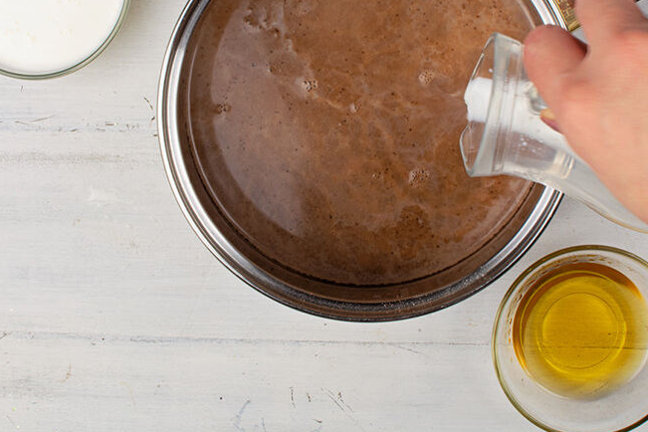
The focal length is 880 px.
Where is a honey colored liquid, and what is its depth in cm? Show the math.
Position in the image: (582, 330)
Edge pixels: (518, 357), (646, 304)
Apparent span = √((646 − 518)² + (357 − 304)²) = 139 px
Real span ≈ 6.7 cm
Depth = focal length × real span ÷ apparent span = 880 × 6.7 ÷ 139 = 42.4 cm
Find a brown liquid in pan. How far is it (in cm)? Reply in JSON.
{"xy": [352, 99], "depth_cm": 38.0}
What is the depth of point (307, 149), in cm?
38.3
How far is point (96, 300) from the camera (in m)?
0.429
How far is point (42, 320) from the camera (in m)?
0.432
